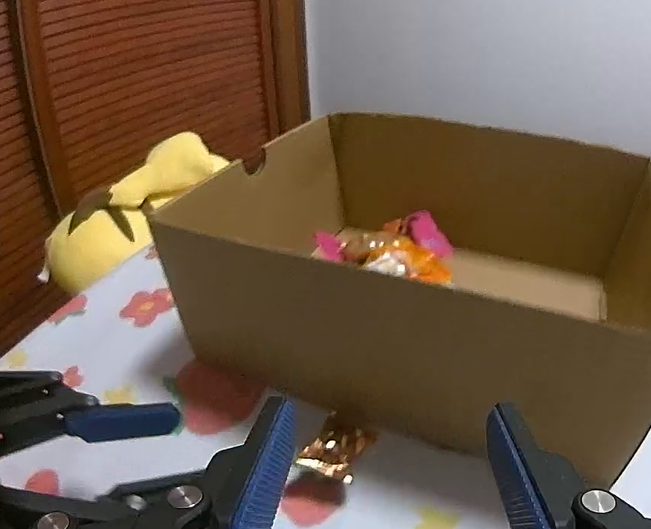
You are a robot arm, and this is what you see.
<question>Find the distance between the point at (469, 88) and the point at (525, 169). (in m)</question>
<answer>1.65m.</answer>
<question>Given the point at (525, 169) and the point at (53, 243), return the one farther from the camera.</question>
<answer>The point at (53, 243).</answer>
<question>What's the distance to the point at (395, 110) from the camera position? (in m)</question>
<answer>2.02m.</answer>
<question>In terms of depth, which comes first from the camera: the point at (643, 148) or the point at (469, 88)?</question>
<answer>The point at (643, 148).</answer>
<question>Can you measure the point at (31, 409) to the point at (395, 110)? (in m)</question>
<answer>2.05m.</answer>
